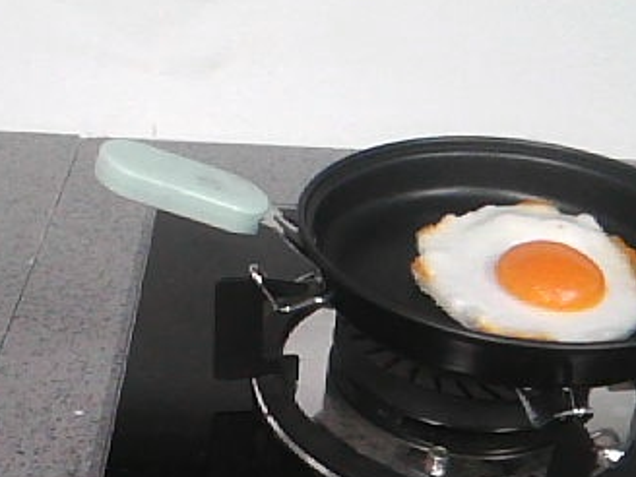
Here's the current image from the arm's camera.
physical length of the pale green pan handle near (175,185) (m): 0.065
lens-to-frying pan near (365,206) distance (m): 0.421
